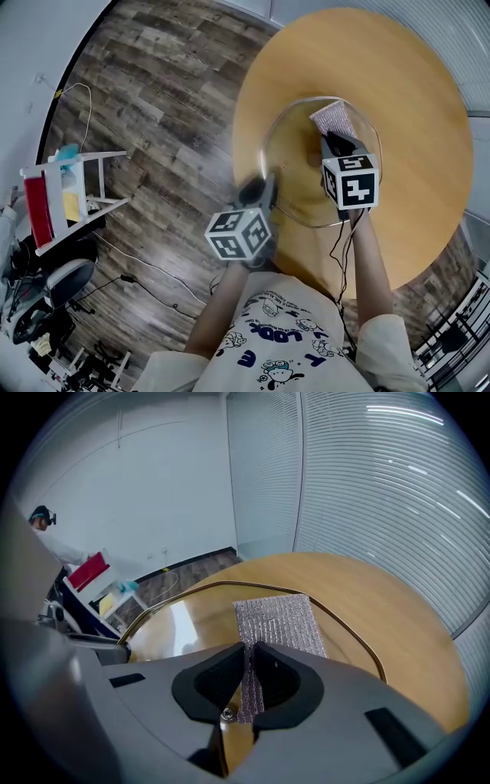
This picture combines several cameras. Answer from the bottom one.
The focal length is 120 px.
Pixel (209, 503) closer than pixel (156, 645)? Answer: No
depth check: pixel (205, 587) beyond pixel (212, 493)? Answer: No
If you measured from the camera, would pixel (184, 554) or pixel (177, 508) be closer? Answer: pixel (177, 508)
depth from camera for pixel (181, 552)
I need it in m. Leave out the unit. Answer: 1.59
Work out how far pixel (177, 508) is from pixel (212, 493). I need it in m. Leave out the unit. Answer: 0.50
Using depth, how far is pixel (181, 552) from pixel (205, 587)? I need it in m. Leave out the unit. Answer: 1.73
